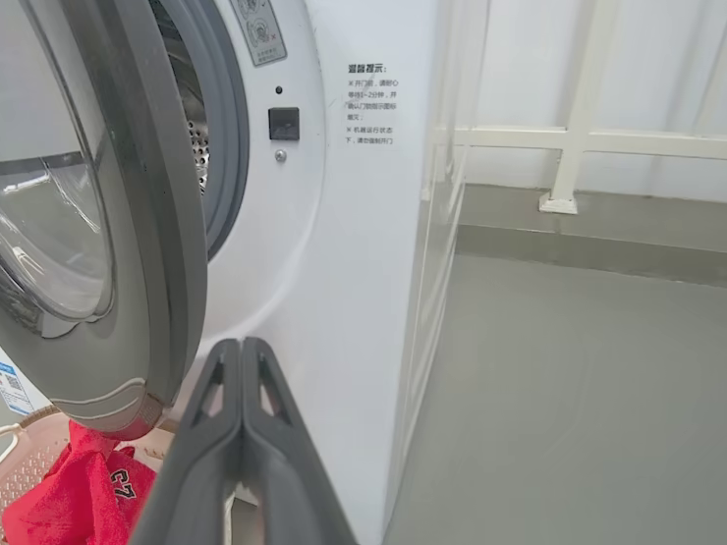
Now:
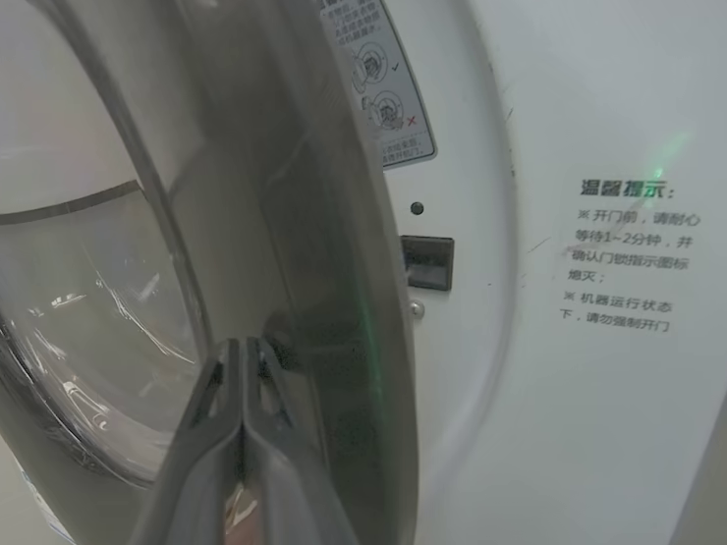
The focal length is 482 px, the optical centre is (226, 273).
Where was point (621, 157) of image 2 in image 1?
[362, 49]
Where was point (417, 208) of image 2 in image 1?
[278, 90]
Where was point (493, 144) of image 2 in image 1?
[311, 49]
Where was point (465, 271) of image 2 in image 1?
[305, 126]
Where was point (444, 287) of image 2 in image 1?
[296, 138]
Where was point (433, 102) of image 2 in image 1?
[284, 26]
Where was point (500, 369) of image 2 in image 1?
[323, 179]
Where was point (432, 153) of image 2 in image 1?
[285, 56]
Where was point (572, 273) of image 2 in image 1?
[348, 116]
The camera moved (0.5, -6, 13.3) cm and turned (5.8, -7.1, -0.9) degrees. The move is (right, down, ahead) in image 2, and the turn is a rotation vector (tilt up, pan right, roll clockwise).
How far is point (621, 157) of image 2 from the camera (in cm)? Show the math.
Same point in image 1: (362, 49)
Lens distortion: too large to triangulate
Estimated depth ≈ 11.9 cm
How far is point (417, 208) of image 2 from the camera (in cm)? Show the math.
Same point in image 1: (278, 90)
Lens distortion: small
With the camera's turn undone = (278, 90) rotated by (-5.8, 7.1, 0.9) degrees = (339, 142)
Parallax in x = 339 - 417 = -78 px
Pixels from centre = 339 - 226 = 113 px
Depth = (focal length * move right - pixels from centre * move ahead) / parallax = (482 * 0.5 - 113 * 13.3) / (-78) = (241 - 1502.9) / (-78) = -1261.9 / (-78) = 16.2 cm
